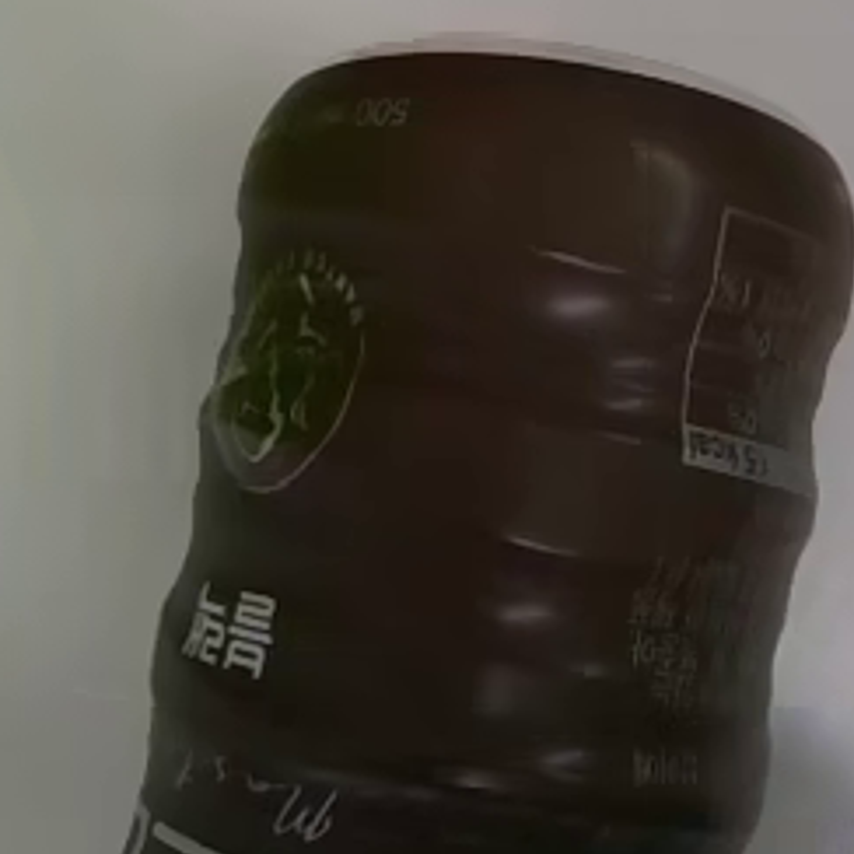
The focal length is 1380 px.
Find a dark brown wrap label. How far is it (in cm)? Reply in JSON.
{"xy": [477, 796], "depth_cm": 12.4}
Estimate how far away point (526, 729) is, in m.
0.124
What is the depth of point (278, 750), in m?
0.129
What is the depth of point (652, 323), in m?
0.126
